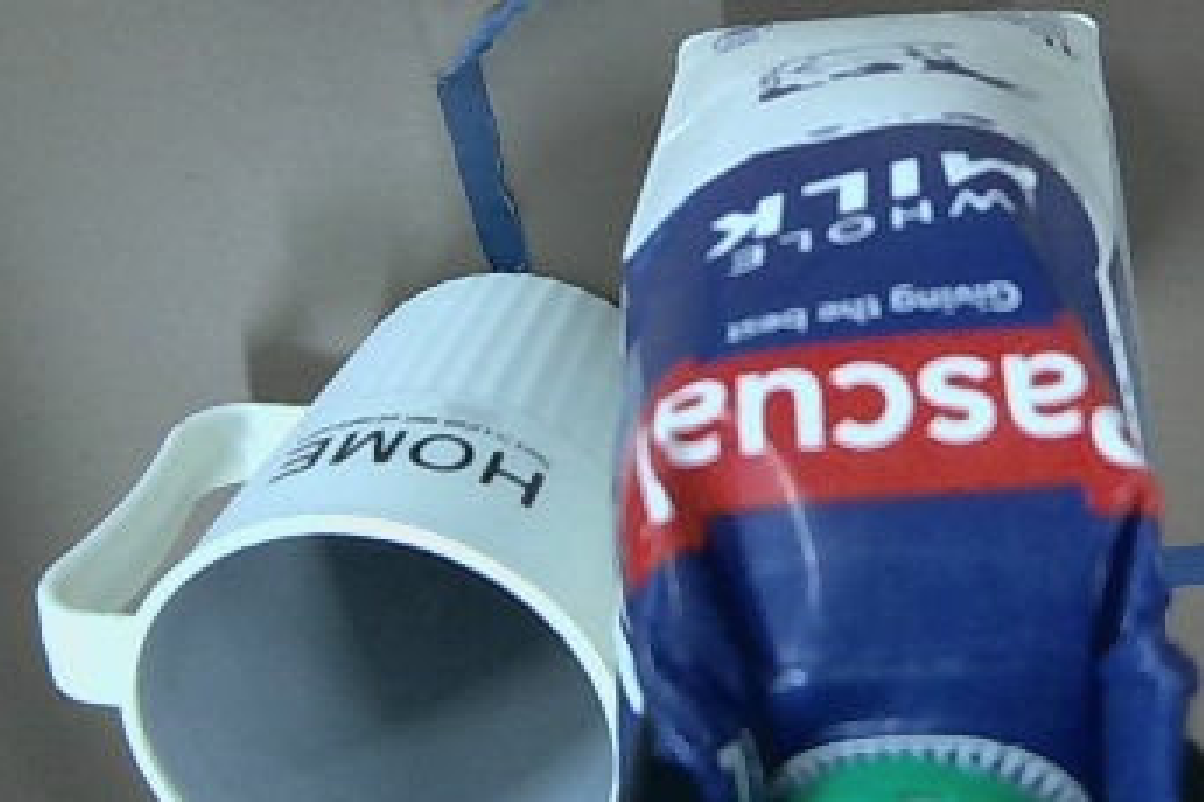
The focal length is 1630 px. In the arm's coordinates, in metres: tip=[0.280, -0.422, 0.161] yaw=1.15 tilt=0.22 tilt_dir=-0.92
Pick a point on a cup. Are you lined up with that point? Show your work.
Cup: at (365, 677)
Going straight down, the gripper lands at: (932, 204)
Offset right in the image ≈ -0.108 m
Offset up in the image ≈ -0.084 m
Image right, in the arm's axes = (cos(yaw), sin(yaw)) = (cos(1.15), sin(1.15)) = (0.408, 0.913)
Image up, in the arm's axes = (-sin(yaw), cos(yaw)) = (-0.913, 0.408)
Move = offset right * image right + offset up * image up = -0.108 * (0.408, 0.913) + (-0.084) * (-0.913, 0.408) = (0.033, -0.133) m
New position = tip + move = (0.280, -0.422) + (0.033, -0.133) = (0.313, -0.555) m
Length of the move = sqrt(0.033^2 + (-0.133)^2) = 0.137 m
Lined up (within 0.02 m)? 0.137 >= 0.02, so no
